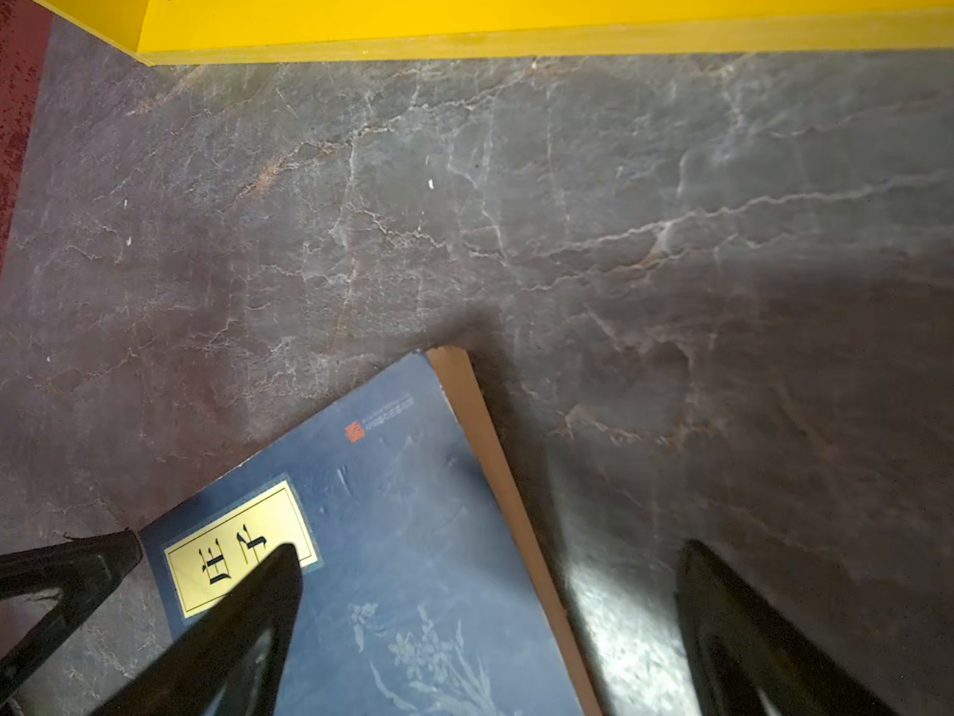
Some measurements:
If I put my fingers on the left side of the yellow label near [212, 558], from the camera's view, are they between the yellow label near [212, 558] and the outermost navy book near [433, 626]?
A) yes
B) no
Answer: B
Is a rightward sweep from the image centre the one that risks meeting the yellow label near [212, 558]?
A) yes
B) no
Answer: B
